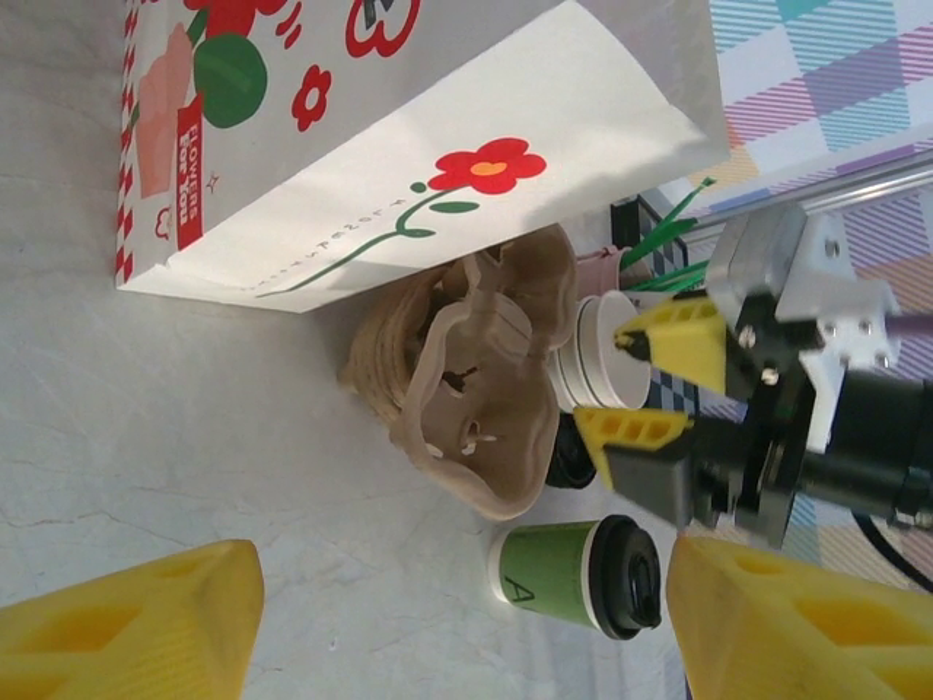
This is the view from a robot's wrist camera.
Input: To slide the black lid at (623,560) toward the centre of the photo, which side of it should you push on, left or right?
Output: right
Input: In the camera image, does the black lid fail to be on the gripper's right?
Output: no
Input: Which side should I shove the white paper bag at (322,149) from, left or right, so it slides out of the frame across the closer side edge?
Output: right
